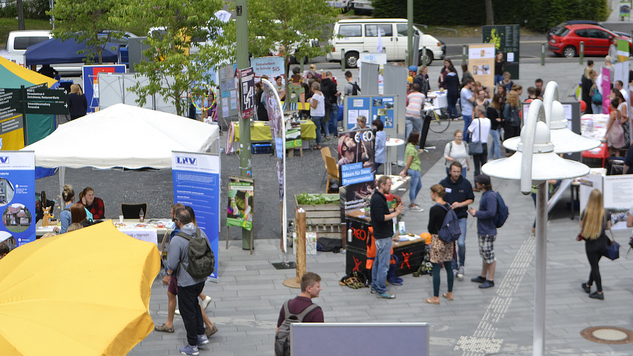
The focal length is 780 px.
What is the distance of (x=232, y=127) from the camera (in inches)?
753

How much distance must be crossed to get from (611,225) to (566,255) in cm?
117

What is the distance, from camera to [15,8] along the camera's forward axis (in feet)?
157

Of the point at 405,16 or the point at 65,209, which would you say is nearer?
the point at 65,209

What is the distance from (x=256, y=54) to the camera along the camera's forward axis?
25952mm

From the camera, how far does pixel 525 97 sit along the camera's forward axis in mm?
26383

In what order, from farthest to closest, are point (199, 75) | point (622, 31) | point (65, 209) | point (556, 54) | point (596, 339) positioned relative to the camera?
point (622, 31) → point (556, 54) → point (199, 75) → point (65, 209) → point (596, 339)

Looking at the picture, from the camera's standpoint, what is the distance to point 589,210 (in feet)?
35.5

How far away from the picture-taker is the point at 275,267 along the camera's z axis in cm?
1280

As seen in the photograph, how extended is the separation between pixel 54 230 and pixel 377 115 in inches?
339

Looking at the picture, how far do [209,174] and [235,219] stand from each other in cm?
147

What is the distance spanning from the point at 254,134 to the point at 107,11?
1117cm

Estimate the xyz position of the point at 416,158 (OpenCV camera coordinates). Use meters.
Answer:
(1.97, -0.38, 15.42)

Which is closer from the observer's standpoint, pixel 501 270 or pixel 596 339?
pixel 596 339

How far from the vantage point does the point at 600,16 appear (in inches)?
1793

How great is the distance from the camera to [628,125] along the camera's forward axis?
54.5 ft

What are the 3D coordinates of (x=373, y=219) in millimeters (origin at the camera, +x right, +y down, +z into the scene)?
(808, 586, 11026)

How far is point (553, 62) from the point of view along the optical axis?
112 ft

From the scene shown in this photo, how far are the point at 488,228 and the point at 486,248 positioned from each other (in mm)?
328

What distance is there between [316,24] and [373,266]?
52.2 feet

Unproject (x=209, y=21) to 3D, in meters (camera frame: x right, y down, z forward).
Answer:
(-2.49, -3.66, 18.16)

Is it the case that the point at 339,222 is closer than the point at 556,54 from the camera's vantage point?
Yes

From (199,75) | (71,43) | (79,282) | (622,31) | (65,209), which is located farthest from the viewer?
(622,31)
